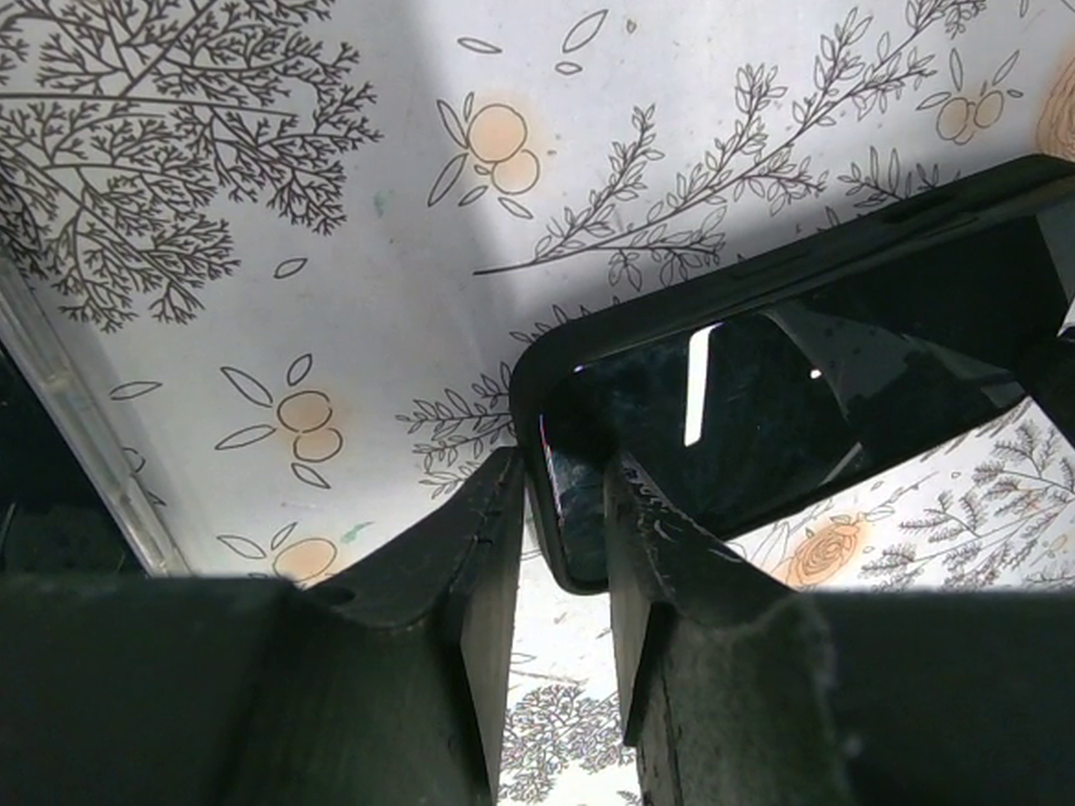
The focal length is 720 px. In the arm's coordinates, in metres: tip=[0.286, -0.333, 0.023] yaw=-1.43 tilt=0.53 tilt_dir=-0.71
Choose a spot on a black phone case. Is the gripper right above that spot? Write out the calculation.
Black phone case: pixel (1033, 183)
Where the gripper would land: (561, 463)
Error right in the image: about 0.114 m
Error up in the image: about 0.048 m
Image right, in the arm's axes = (cos(yaw), sin(yaw)) = (cos(-1.43), sin(-1.43)) = (0.140, -0.990)
Image up, in the arm's axes = (-sin(yaw), cos(yaw)) = (0.990, 0.140)
Move = error right * image right + error up * image up = 0.114 * (0.140, -0.990) + 0.048 * (0.990, 0.140) = (0.063, -0.106) m
Target = tip + move = (0.286, -0.333) + (0.063, -0.106) = (0.349, -0.439) m
Distance to move = sqrt(0.063^2 + (-0.106)^2) = 0.123 m
Lined up (within 0.02 m)? 0.123 >= 0.02, so no
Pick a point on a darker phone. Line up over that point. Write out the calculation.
Darker phone: pixel (766, 382)
Where the gripper would land: (561, 463)
Error right in the image: about 0.045 m
Error up in the image: about 0.012 m
Image right, in the arm's axes = (cos(yaw), sin(yaw)) = (cos(-1.43), sin(-1.43)) = (0.140, -0.990)
Image up, in the arm's axes = (-sin(yaw), cos(yaw)) = (0.990, 0.140)
Move = error right * image right + error up * image up = 0.045 * (0.140, -0.990) + 0.012 * (0.990, 0.140) = (0.018, -0.043) m
Target = tip + move = (0.286, -0.333) + (0.018, -0.043) = (0.304, -0.376) m
Distance to move = sqrt(0.018^2 + (-0.043)^2) = 0.047 m
Lined up before the move (within 0.02 m)? 0.047 >= 0.02, so no
